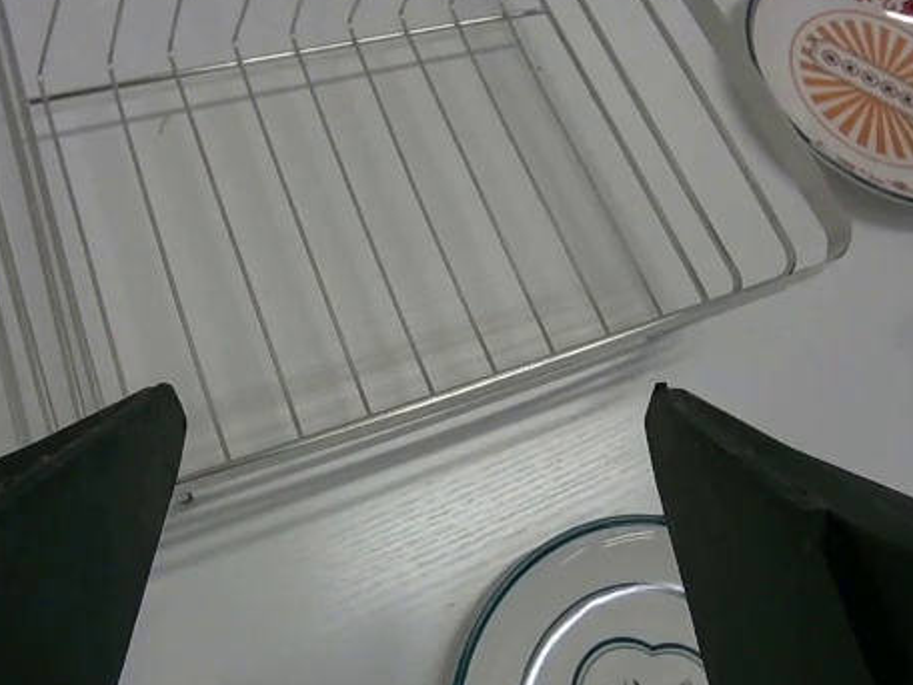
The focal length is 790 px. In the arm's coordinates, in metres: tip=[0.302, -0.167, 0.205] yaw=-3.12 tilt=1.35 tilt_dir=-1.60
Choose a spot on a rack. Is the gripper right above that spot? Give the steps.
Rack: at (355, 131)
Going straight down, the gripper lands at: (335, 570)
Offset right in the image ≈ -0.002 m
Offset up in the image ≈ 0.217 m
Image right, in the arm's axes = (cos(yaw), sin(yaw)) = (cos(-3.12), sin(-3.12)) = (-1.000, -0.022)
Image up, in the arm's axes = (-sin(yaw), cos(yaw)) = (0.022, -1.000)
Move = offset right * image right + offset up * image up = -0.002 * (-1.000, -0.022) + 0.217 * (0.022, -1.000) = (0.007, -0.217) m
Goal = tip + move = (0.302, -0.167) + (0.007, -0.217) = (0.309, -0.384) m
Distance to move = sqrt(0.007^2 + (-0.217)^2) = 0.217 m
Lined up (within 0.02 m)? 0.217 >= 0.02, so no
